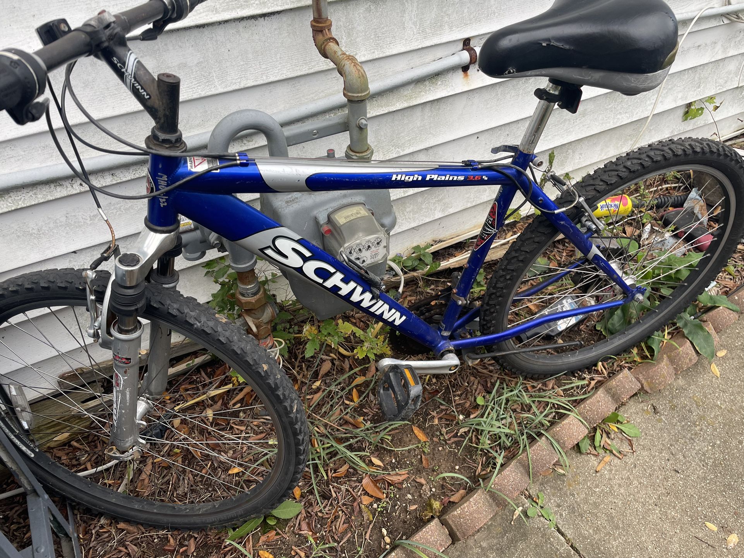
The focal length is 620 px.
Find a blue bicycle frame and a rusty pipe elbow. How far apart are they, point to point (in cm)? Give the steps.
Blue bicycle frame: at (337, 274), depth ≈ 129.4 cm
Rusty pipe elbow: at (341, 61), depth ≈ 126.3 cm
Gap in the image plane ≈ 43.2 cm
Depth gap = 129.4 - 126.3 = 3.1 cm
Distance = √(gap in the image plane² + depth gap²) = √(43.2² + 3.1²) = 43.3 cm
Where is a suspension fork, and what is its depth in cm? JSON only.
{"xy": [131, 336], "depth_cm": 113.1}
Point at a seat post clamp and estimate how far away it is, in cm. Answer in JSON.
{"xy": [562, 96], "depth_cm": 124.3}
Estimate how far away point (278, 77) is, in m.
1.424
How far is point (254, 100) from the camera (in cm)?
144.0
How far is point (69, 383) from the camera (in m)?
1.623
